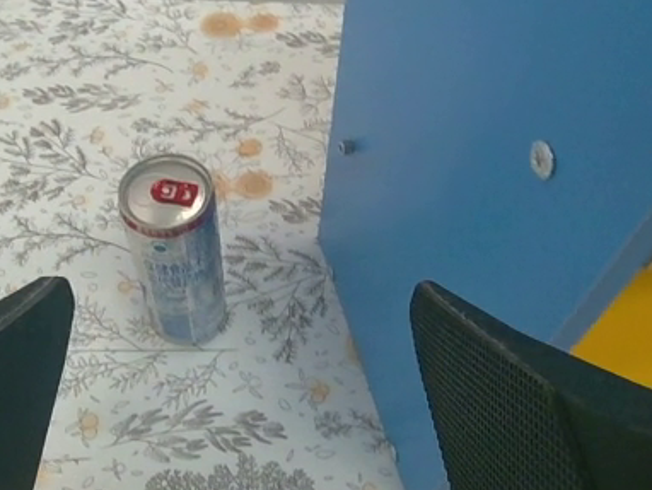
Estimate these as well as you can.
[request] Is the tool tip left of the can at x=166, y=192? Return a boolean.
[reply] false
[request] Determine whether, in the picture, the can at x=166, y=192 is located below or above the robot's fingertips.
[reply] above
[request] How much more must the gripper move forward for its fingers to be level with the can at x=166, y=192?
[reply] 15.4cm
